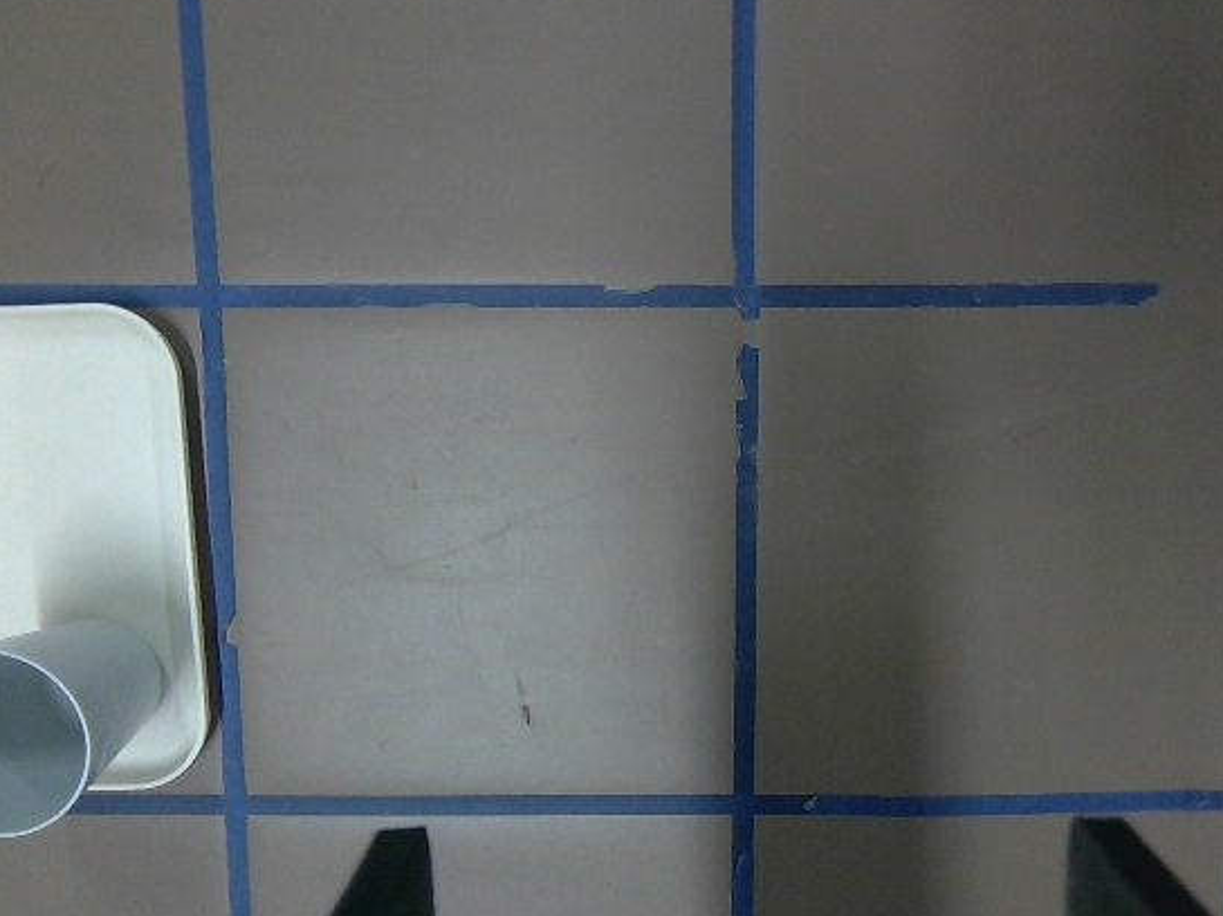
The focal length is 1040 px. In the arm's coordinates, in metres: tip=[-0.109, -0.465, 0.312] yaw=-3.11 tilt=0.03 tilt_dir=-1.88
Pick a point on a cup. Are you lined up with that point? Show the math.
Cup: at (41, 706)
Spot straight below the gripper: (688, 541)
Offset right in the image ≈ -0.293 m
Offset up in the image ≈ -0.067 m
Image right, in the arm's axes = (cos(yaw), sin(yaw)) = (cos(-3.11), sin(-3.11)) = (-1.000, -0.032)
Image up, in the arm's axes = (-sin(yaw), cos(yaw)) = (0.032, -1.000)
Move = offset right × image right + offset up × image up = -0.293 × (-1.000, -0.032) + (-0.067) × (0.032, -1.000) = (0.291, 0.076) m
Goal = tip + move = (-0.109, -0.465) + (0.291, 0.076) = (0.182, -0.389) m
Length of the move = √(0.291² + 0.076²) = 0.301 m
Lined up (within 0.02 m)? 0.301 ≥ 0.02, so no
